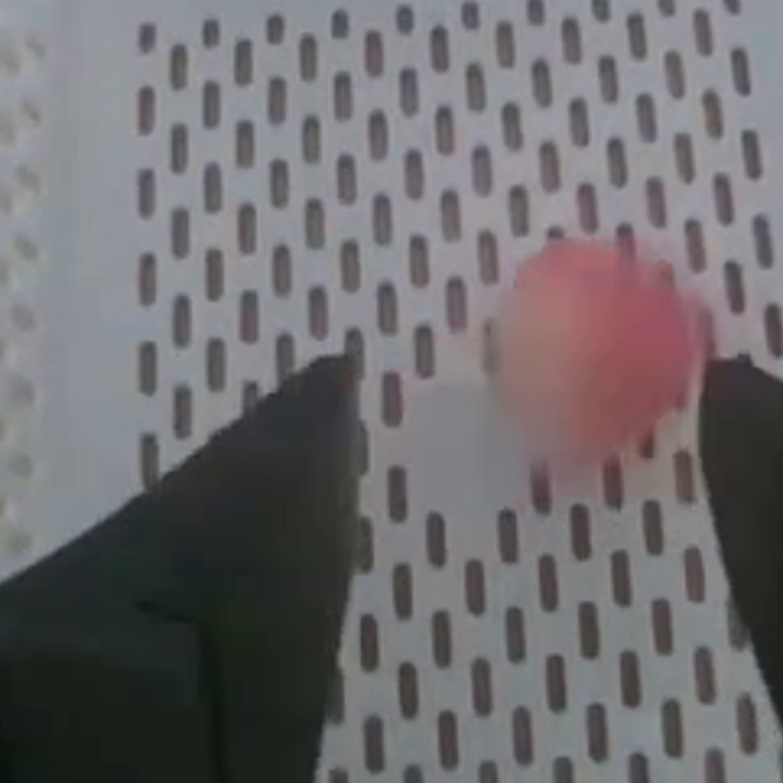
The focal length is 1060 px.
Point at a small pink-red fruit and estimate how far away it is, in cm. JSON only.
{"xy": [599, 352], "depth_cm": 16.3}
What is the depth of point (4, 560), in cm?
14.8
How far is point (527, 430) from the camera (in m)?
0.17
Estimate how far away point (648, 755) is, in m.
0.16
